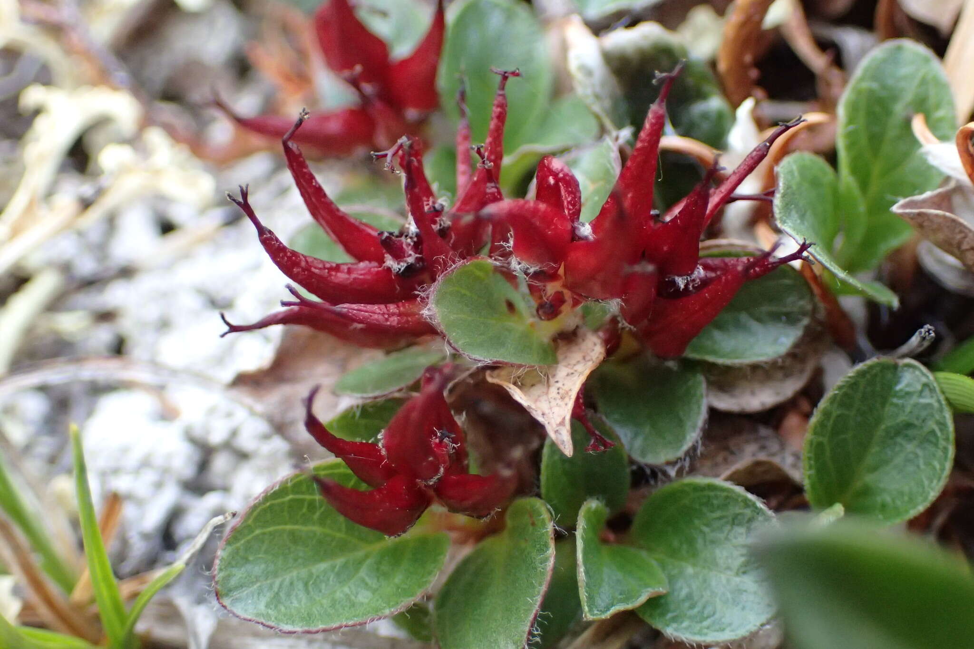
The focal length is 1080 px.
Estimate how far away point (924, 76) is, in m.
0.04
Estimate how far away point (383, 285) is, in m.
0.04
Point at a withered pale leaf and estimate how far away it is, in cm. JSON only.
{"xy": [764, 377], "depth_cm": 4.3}
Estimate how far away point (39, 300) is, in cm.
6.0
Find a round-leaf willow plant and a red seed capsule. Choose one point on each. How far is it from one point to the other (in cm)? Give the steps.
Round-leaf willow plant: pixel (529, 305), depth ≈ 3.9 cm
Red seed capsule: pixel (328, 273), depth ≈ 3.9 cm
Difference across the image ≈ 0.7 cm
Depth difference = 3.9 − 3.9 = 0.0 cm
Total distance = √(difference across the image² + depth difference²) = √(0.7² + 0.0²) = 0.7 cm
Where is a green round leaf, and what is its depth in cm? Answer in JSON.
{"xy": [319, 561], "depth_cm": 3.9}
